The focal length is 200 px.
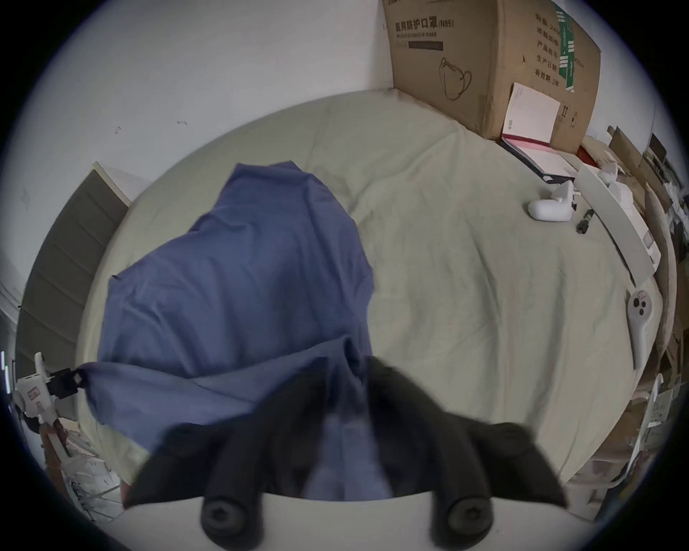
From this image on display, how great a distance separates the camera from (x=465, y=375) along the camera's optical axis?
140mm

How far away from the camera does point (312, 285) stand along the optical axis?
193 mm

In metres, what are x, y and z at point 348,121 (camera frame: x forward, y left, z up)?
(0.412, -0.011, 0.384)

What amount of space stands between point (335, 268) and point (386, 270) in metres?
0.052

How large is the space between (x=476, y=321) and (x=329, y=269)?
0.484 feet

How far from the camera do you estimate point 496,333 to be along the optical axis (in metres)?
0.150

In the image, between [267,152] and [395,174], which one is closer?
[395,174]

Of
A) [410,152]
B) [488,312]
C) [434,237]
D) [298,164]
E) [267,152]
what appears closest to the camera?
[488,312]

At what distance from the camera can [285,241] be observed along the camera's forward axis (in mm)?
219

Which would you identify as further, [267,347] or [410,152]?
[410,152]

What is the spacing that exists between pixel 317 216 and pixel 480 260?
185 mm

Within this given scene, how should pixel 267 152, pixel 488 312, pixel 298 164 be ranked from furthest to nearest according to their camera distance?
pixel 267 152 > pixel 298 164 > pixel 488 312

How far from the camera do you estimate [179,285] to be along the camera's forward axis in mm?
223

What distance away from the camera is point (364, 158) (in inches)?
12.02

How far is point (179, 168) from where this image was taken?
573 millimetres

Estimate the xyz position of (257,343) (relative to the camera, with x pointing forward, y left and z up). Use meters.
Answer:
(0.176, 0.082, -0.064)

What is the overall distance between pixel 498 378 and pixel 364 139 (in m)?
0.429

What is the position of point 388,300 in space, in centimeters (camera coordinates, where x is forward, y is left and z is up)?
(18.5, -4.0, -2.3)

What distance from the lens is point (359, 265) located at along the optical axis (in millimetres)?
186

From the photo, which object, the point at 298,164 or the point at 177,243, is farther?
the point at 298,164

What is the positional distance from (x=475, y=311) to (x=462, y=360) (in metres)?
0.049

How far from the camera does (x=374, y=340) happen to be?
170 mm

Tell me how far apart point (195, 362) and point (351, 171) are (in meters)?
0.332
